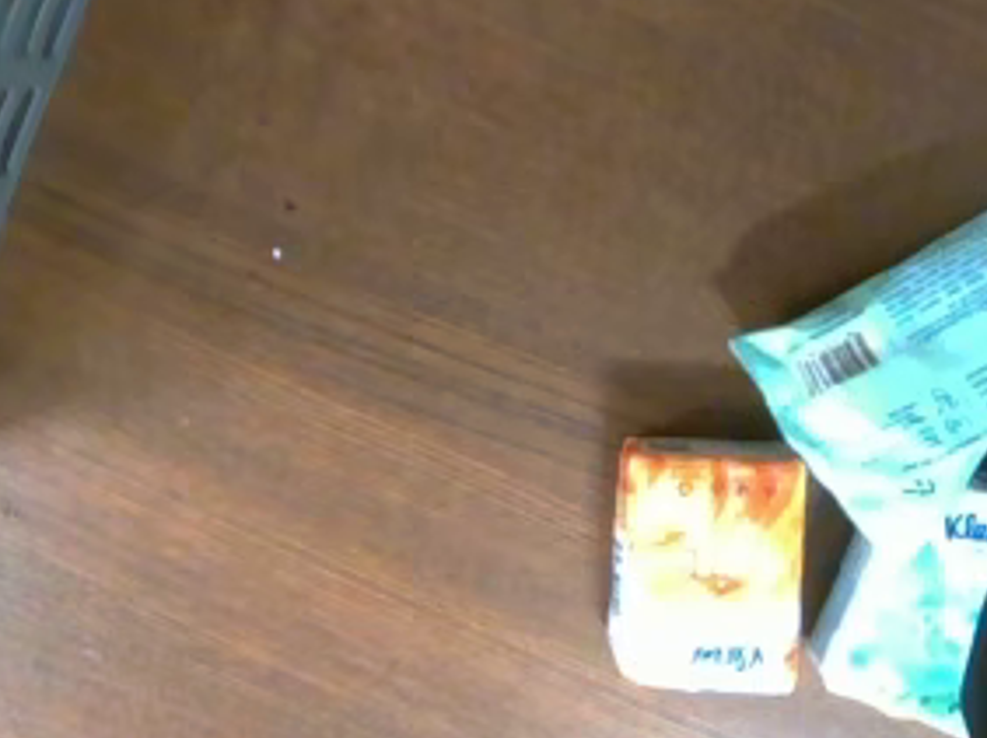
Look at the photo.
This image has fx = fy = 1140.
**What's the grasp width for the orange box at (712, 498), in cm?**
roughly 5.6 cm

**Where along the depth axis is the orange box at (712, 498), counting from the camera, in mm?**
roughly 343 mm

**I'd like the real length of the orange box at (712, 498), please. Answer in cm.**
roughly 7.8 cm

